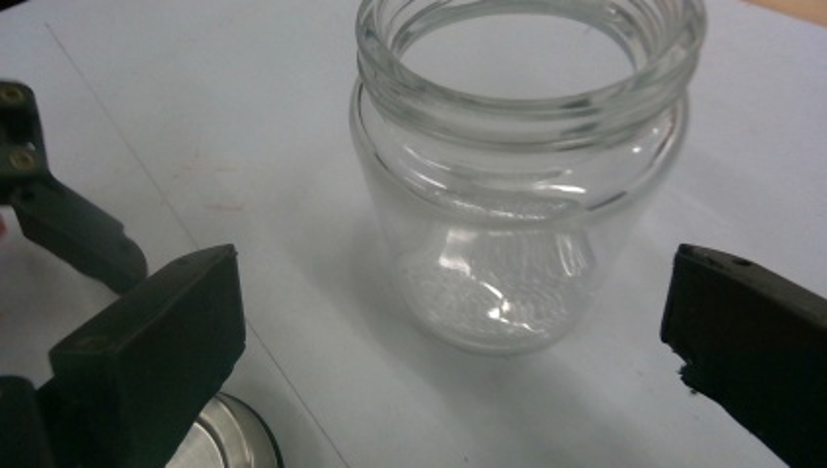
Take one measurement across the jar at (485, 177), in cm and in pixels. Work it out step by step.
Actual size ≈ 12.6 cm
Opposite edges: (365, 177), (664, 177)
Apparent size = 664 - 365 = 299 px
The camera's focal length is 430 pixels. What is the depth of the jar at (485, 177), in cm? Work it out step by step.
Distance = focal length * actual size / apparent size = 430 * 12.6 / 299 = 18.1 cm
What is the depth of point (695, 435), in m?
0.12
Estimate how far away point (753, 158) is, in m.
0.17
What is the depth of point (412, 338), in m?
0.15
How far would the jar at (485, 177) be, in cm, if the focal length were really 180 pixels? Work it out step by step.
Distance = focal length * actual size / apparent size = 180 * 12.6 / 299 = 7.6 cm
